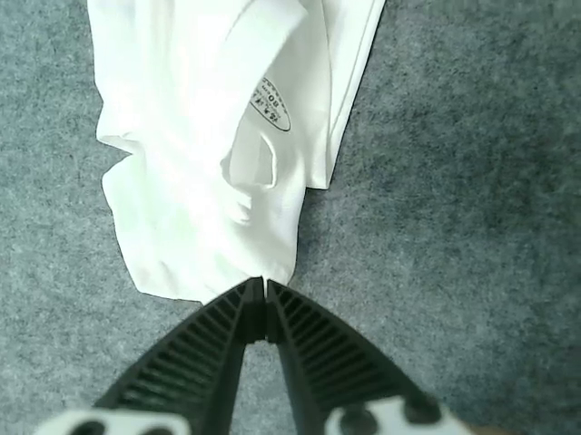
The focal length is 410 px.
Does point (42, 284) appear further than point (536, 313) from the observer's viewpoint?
Yes

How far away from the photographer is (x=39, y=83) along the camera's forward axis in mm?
237

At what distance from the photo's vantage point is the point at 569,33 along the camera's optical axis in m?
0.189

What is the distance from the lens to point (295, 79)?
7.92 inches

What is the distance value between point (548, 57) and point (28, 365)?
334 mm

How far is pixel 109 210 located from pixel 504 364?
227 millimetres

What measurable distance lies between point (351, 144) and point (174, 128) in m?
0.091

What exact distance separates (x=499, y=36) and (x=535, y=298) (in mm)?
127

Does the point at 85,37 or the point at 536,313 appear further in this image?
the point at 85,37

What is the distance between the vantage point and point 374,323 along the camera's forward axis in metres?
0.213

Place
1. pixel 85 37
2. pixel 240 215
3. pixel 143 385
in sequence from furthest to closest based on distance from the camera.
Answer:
pixel 85 37 > pixel 240 215 > pixel 143 385

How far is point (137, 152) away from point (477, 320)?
0.613ft

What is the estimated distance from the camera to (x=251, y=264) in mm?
175

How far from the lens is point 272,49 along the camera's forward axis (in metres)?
0.149

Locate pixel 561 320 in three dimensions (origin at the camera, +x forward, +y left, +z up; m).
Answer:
(0.201, -0.133, -0.050)

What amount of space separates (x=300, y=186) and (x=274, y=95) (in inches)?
1.70

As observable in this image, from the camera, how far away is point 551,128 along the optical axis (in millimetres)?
194

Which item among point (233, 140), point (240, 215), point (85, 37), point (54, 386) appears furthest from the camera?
point (54, 386)

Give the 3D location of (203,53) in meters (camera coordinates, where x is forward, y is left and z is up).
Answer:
(0.149, 0.031, 0.060)

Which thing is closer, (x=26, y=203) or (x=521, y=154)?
(x=521, y=154)

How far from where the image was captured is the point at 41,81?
23.7 centimetres

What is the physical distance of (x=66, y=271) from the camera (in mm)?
244

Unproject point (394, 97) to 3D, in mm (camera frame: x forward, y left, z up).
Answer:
(205, -53, 60)
